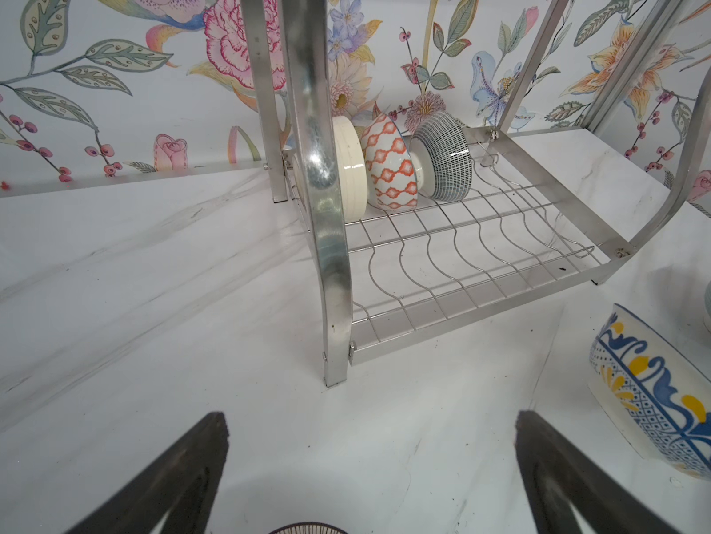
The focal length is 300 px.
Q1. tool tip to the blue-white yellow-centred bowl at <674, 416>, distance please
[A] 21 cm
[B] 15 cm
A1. [A] 21 cm

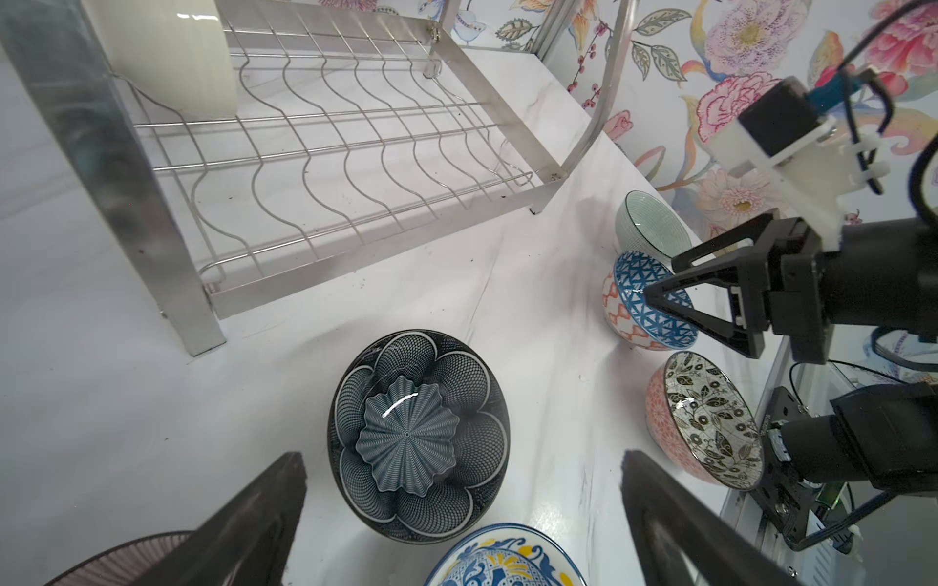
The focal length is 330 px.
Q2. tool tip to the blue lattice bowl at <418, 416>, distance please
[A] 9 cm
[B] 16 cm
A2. [B] 16 cm

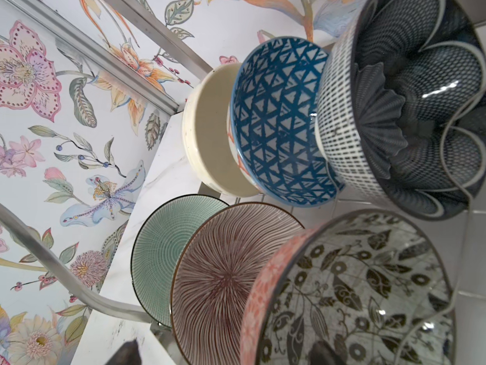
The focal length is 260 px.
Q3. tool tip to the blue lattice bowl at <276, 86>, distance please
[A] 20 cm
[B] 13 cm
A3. [A] 20 cm

